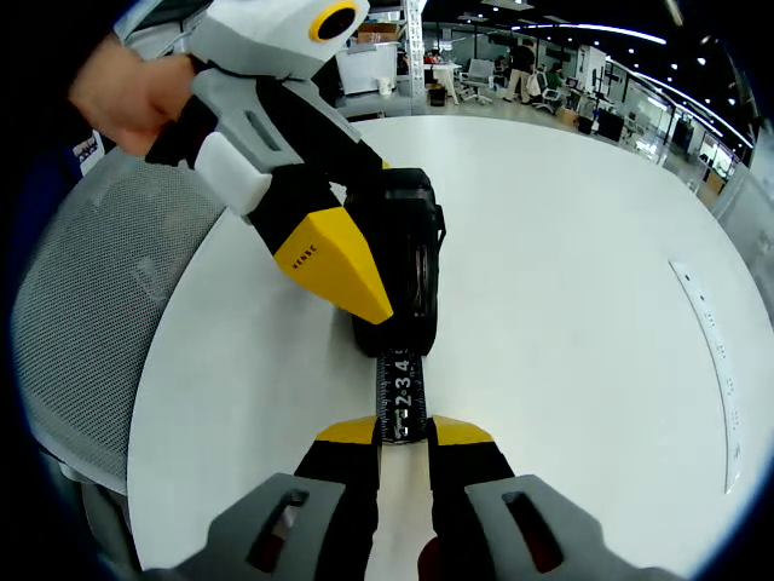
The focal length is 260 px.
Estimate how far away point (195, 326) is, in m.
0.172
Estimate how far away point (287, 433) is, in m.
0.122
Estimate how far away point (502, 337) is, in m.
0.147
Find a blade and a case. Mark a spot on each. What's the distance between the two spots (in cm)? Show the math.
Blade: pixel (399, 390), depth: about 11.4 cm
Case: pixel (405, 259), depth: about 11.1 cm
Gap in the image plane: about 6.0 cm
Depth gap = 11.4 - 11.1 = 0.3 cm
Distance = sqrt(gap in the image plane^2 + depth gap^2) = sqrt(6.0^2 + 0.3^2) = 6.0 cm
